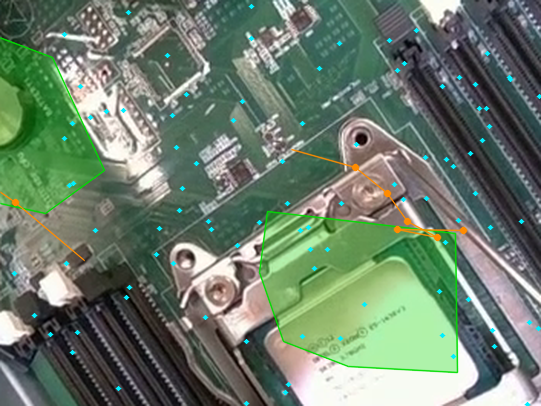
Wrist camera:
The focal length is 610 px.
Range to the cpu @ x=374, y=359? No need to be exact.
6 inches
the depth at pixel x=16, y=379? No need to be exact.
7 inches
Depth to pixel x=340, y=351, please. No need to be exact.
6 inches
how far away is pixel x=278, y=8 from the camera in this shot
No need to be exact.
6 inches
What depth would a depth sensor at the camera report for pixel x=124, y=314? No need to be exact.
7 inches
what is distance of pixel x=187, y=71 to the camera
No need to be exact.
6 inches
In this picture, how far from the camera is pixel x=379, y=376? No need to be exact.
6 inches
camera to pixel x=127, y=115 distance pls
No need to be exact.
7 inches
